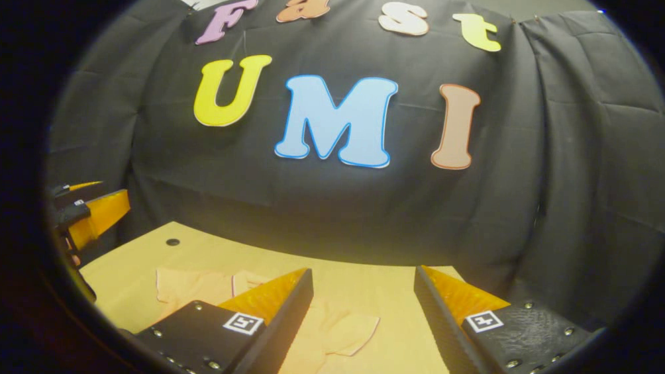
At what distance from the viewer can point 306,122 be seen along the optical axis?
608 mm

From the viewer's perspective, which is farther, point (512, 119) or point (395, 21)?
point (395, 21)

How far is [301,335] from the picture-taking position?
32.6cm

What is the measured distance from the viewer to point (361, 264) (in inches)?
25.66

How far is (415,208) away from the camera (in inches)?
24.22

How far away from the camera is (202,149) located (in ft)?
2.138

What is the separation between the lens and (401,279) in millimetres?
556

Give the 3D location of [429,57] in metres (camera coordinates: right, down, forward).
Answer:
(0.302, -0.485, 0.520)

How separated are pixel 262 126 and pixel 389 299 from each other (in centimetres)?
67.4

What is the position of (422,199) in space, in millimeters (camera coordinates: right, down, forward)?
(276, 46, 608)

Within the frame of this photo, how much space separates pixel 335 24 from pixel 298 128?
46.8 cm

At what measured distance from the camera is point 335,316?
1.306ft

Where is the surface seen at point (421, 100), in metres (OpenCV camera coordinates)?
(0.262, -0.300, 0.551)

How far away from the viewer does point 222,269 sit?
0.507m

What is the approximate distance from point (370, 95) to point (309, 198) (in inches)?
15.67

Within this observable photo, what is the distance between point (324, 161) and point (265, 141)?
20.0 centimetres

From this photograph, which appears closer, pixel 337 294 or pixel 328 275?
pixel 337 294

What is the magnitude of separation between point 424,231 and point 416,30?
804 mm

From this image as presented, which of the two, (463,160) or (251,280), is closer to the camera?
(251,280)

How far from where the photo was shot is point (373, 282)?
0.541m

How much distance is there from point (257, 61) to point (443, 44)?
0.659 m
